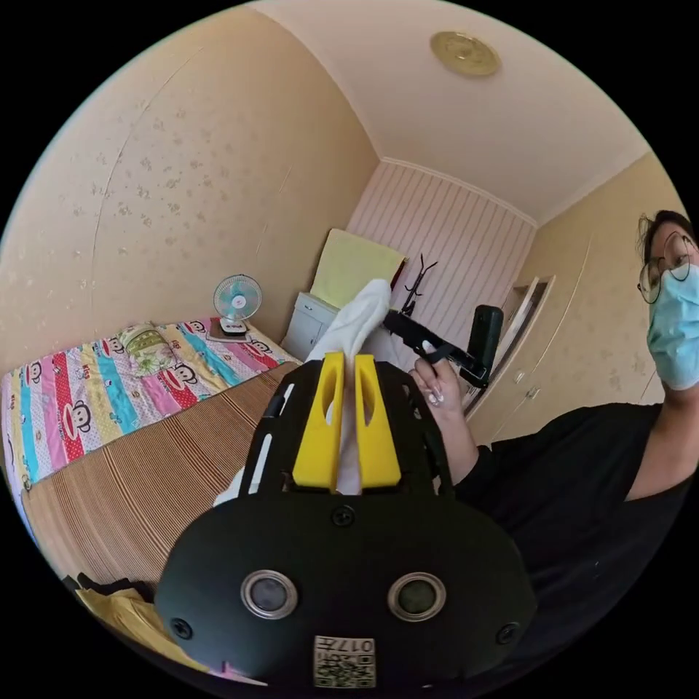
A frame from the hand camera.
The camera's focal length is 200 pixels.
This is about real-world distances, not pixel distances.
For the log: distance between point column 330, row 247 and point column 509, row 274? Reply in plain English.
197 cm or so.
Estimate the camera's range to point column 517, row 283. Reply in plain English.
It's roughly 168 cm from the lens.
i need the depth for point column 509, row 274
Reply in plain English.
Somewhere near 174 cm.
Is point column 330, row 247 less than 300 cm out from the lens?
Yes
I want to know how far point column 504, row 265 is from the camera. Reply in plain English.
174 cm, roughly.
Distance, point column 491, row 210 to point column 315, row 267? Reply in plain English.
I get 211 cm.
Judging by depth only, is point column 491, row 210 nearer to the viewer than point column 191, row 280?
No
